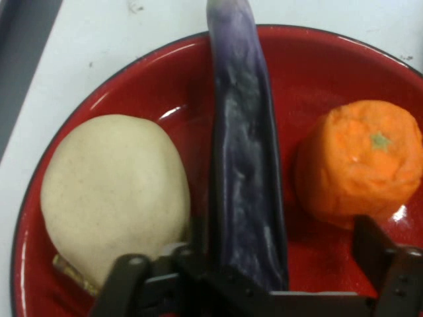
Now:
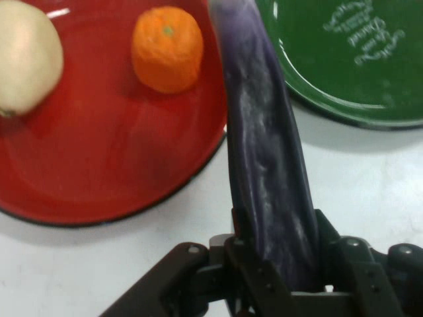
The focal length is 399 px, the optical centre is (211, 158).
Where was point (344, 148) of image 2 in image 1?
out of view
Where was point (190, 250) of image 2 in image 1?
on the gripper
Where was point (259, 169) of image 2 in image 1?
moved
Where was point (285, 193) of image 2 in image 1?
moved
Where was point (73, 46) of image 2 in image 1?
[194, 165]
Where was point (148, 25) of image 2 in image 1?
[346, 136]
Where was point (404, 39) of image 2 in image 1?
out of view
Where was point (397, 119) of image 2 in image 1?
out of view
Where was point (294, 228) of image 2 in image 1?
moved
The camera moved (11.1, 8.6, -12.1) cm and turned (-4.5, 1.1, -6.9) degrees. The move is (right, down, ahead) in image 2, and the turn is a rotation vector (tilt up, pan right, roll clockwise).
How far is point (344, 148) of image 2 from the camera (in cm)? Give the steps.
Match in image 1: out of view, so can't triangulate
Estimated depth ~ 32.8 cm
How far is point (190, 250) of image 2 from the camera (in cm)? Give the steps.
Match in image 1: it moves with the camera, so can't triangulate
Estimated depth ~ 13.3 cm
